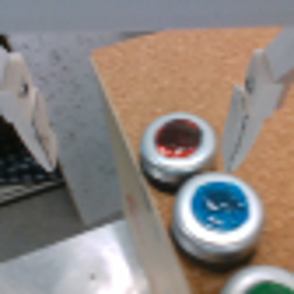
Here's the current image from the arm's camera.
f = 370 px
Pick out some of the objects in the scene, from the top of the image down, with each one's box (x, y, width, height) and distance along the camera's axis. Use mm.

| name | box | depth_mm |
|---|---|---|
| blue silver round button | [140, 112, 77, 74] | 312 |
| red silver round button | [154, 119, 49, 39] | 318 |
| blue silver round button | [172, 172, 90, 90] | 266 |

